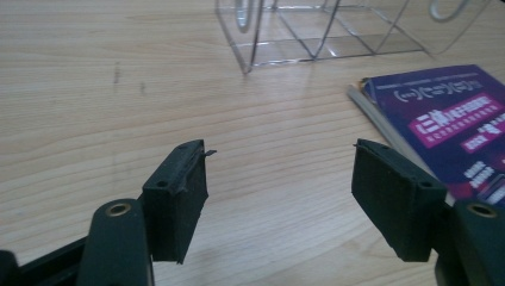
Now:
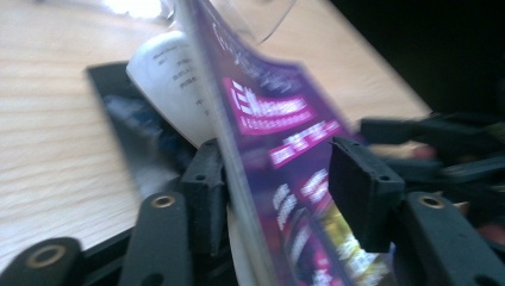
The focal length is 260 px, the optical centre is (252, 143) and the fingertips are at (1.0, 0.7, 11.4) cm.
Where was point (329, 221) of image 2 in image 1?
out of view
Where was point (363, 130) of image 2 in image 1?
out of view
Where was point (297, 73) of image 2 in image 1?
[475, 73]
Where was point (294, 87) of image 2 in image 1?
[475, 88]
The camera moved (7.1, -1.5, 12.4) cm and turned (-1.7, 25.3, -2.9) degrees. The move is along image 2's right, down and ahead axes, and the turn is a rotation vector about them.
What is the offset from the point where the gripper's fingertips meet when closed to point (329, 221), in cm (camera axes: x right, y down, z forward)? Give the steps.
Same point in image 1: out of view, so can't triangulate
Depth: about 14.4 cm
Right of the camera = (x - centre x) * depth / focal length = (329 - 252) * 14.4 / 260 = 4.3 cm
Down from the camera = (y - centre y) * depth / focal length = (221 - 143) * 14.4 / 260 = 4.3 cm
From the fingertips = (right, down, depth) - fingertips = (4.3, 4.3, 14.4) - (1.0, 0.7, 11.4) = (3.3, 3.6, 3.0) cm
If I closed now, would that point be between the fingertips? no
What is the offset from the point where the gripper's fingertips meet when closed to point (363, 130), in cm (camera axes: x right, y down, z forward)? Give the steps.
Same point in image 1: out of view, so can't triangulate
Depth: about 22.3 cm
Right of the camera = (x - centre x) * depth / focal length = (363 - 252) * 22.3 / 260 = 9.5 cm
Down from the camera = (y - centre y) * depth / focal length = (130 - 143) * 22.3 / 260 = -1.1 cm
From the fingertips = (right, down, depth) - fingertips = (9.5, -1.1, 22.3) - (1.0, 0.7, 11.4) = (8.5, -1.8, 10.9) cm
If I closed now, would that point be between the fingertips? no
